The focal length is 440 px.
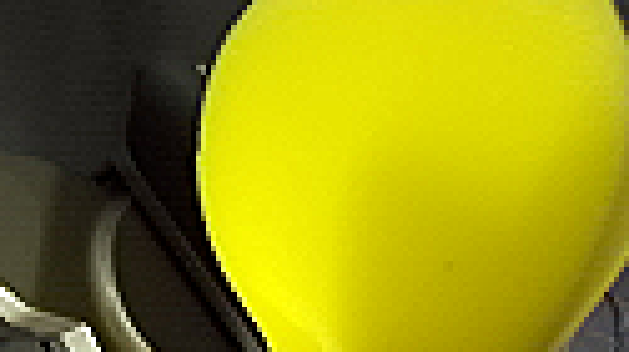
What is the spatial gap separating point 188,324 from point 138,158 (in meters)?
0.088

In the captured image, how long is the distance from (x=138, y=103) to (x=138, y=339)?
122 mm

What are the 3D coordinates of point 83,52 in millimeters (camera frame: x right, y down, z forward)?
(-149, -79, 280)

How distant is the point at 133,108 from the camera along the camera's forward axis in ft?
0.771

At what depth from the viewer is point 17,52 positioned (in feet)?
1.016

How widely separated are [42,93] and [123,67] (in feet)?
0.283

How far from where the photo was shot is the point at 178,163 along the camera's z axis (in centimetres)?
23.0

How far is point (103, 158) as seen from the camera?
0.300 metres

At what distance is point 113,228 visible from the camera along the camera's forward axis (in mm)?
209

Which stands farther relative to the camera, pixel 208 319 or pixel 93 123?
pixel 93 123

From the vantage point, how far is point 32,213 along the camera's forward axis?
0.186 meters

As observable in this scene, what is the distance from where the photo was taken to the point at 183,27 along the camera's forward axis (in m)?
0.241

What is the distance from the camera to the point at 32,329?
17.7 cm

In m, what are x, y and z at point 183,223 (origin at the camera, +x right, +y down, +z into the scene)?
(-0.067, 0.024, 0.222)

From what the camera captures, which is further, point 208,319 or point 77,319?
point 208,319

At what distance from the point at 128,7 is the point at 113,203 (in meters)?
0.117

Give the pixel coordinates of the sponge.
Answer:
(425, 173)
